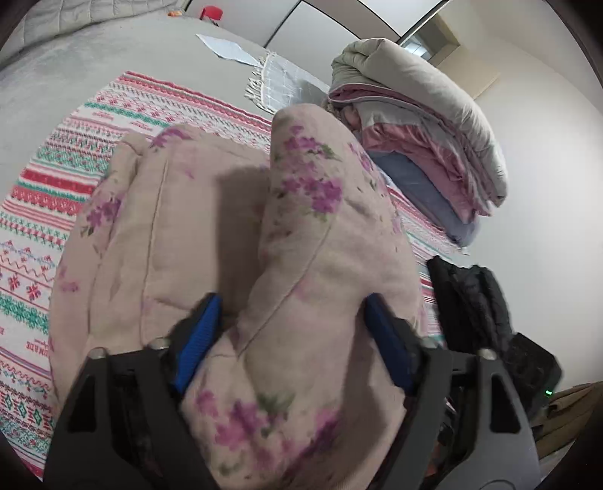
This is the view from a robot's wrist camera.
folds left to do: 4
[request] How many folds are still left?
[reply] 4 folds
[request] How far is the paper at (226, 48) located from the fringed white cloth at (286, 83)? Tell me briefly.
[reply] It's about 0.282 metres.
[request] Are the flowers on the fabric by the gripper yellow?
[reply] No, the flowers are pinkish purple.
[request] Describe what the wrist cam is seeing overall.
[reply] A black gripper with blue pads is at a beige floral fabric item lying on a red, green and white patterned cloth. A stack of folded bedding sits behind it on the right, against a white wall. Some small items, including something red, are farther back on a grey surface.
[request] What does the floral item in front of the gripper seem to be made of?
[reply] It seems to be made of soft fabric.
